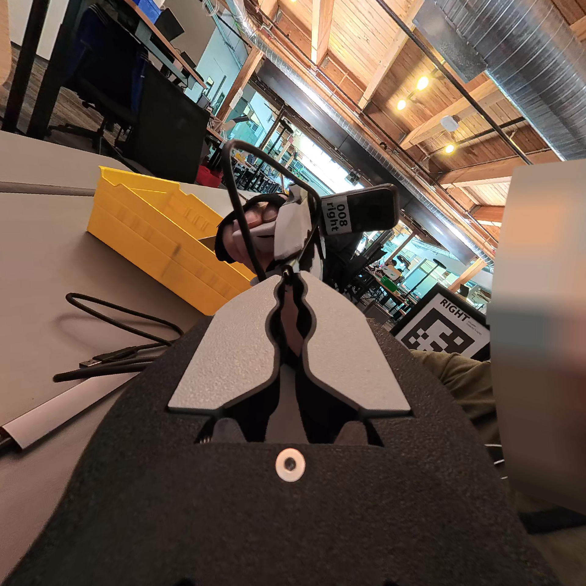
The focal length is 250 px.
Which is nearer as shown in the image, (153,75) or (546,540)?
(546,540)

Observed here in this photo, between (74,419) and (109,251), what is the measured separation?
26.7cm

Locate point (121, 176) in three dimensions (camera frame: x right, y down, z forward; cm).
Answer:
(-26.3, -17.9, 37.8)

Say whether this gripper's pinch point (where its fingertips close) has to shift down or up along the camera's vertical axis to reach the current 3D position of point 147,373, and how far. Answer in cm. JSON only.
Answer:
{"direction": "down", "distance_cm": 3.2}

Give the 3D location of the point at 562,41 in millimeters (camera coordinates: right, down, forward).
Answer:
(1771, -1651, 1617)

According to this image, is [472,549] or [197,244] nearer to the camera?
[472,549]

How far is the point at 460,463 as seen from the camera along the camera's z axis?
0.054 metres

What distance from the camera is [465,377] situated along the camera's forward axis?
394mm

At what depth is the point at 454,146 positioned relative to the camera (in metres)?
4.447

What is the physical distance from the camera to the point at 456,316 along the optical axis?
73.0cm

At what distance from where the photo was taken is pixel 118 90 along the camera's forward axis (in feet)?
7.626

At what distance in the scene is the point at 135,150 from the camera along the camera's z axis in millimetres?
1146

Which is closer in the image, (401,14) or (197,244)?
(197,244)

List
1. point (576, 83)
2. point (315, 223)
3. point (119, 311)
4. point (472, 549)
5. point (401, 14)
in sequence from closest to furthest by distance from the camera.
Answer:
1. point (472, 549)
2. point (315, 223)
3. point (119, 311)
4. point (576, 83)
5. point (401, 14)

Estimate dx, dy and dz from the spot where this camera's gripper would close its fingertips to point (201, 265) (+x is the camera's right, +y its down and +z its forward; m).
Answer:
(-0.136, -0.032, 0.226)

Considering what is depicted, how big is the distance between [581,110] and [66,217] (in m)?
3.067

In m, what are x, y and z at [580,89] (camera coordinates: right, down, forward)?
(2.005, -1.416, 1.714)

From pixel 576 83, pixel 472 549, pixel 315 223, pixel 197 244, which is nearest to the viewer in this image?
pixel 472 549

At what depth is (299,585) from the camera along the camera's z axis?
3.6 cm

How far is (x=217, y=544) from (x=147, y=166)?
1543 millimetres

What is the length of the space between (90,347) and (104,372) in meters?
0.049

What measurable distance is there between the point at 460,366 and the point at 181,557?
491 millimetres

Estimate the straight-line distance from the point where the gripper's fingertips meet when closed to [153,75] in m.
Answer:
1.480

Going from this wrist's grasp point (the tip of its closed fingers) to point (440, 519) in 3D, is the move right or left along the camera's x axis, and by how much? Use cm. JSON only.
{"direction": "right", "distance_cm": 2.7}

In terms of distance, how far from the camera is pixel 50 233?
1.072 ft

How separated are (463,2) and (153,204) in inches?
102.84

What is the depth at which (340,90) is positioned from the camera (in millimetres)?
4874
